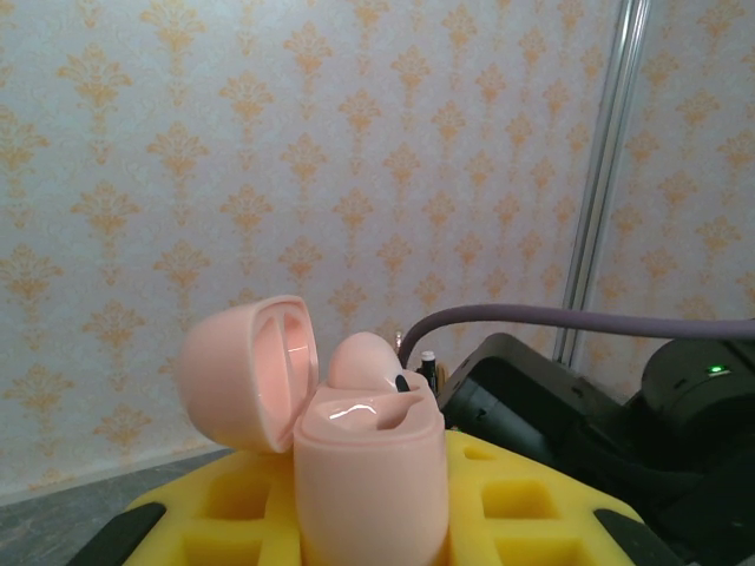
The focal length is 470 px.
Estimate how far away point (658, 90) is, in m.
0.75
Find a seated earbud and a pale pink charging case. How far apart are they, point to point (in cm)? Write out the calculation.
Seated earbud: at (362, 362), depth ≈ 7.9 cm
Pale pink charging case: at (368, 441), depth ≈ 5.3 cm
Difference in the image plane ≈ 0.5 cm
Depth difference = 7.9 − 5.3 = 2.6 cm
Distance = √(difference in the image plane² + depth difference²) = √(0.5² + 2.6²) = 2.6 cm
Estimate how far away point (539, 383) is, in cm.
20.6
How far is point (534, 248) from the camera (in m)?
0.82
